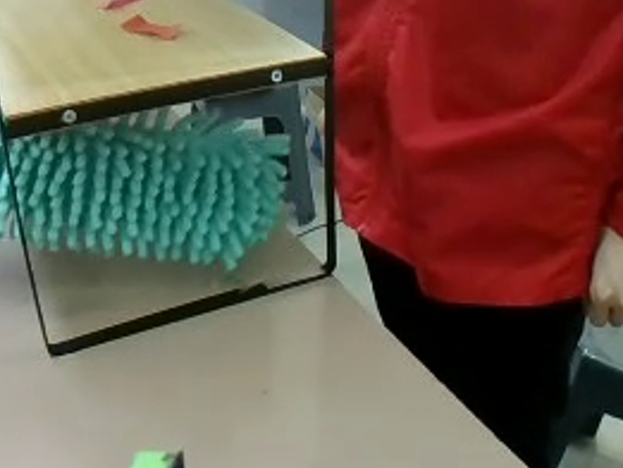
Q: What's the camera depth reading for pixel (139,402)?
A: About 49.8 cm.
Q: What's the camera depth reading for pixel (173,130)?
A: About 56.7 cm.
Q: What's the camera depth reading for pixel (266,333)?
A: About 55.9 cm.
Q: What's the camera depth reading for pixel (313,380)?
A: About 51.4 cm.
